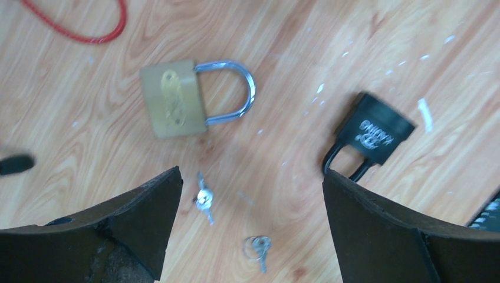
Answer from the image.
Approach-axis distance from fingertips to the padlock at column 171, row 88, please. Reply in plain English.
Along where the gripper points, the separation between its tips and the padlock at column 171, row 88 is 101 millimeters.

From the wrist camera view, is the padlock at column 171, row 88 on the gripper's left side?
Yes.

